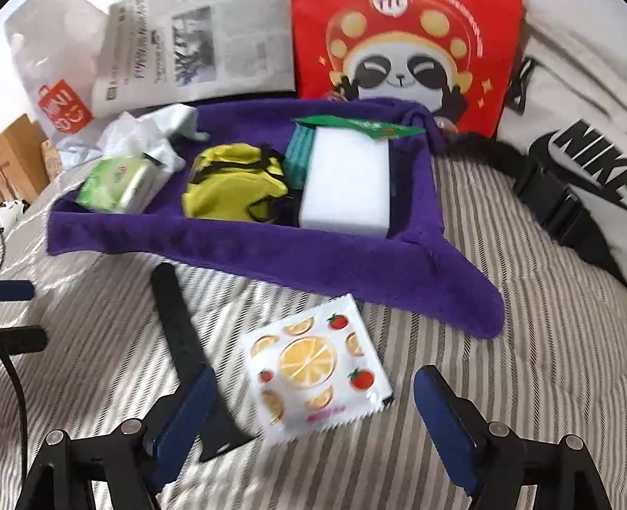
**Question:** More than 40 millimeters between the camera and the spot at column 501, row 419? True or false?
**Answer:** True

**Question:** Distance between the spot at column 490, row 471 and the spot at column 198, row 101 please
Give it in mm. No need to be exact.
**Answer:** 417

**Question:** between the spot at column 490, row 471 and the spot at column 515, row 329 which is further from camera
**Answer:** spot at column 515, row 329

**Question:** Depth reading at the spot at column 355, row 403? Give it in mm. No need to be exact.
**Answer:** 125

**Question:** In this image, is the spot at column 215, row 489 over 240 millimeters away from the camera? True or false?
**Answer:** False

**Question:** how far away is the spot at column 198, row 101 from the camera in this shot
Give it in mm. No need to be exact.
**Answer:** 320

